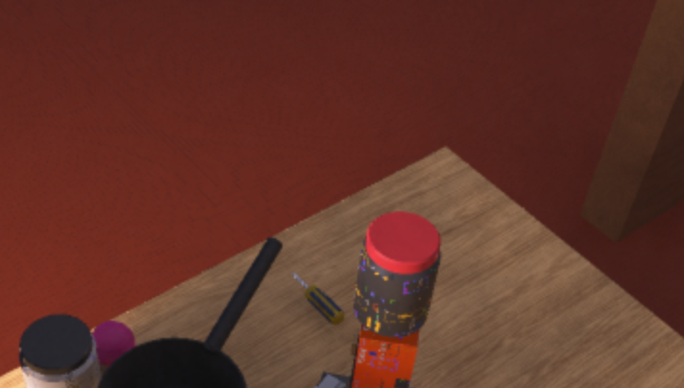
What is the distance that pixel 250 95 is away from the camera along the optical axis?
9.333ft

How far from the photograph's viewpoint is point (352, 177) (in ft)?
8.657

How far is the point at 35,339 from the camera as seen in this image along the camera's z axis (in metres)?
1.148

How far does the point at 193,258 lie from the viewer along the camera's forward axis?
94.31 inches

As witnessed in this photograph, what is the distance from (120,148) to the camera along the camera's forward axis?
8.682ft

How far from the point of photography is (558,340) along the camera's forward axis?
1360mm

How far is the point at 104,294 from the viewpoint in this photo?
2294mm

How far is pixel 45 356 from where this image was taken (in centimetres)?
113.2
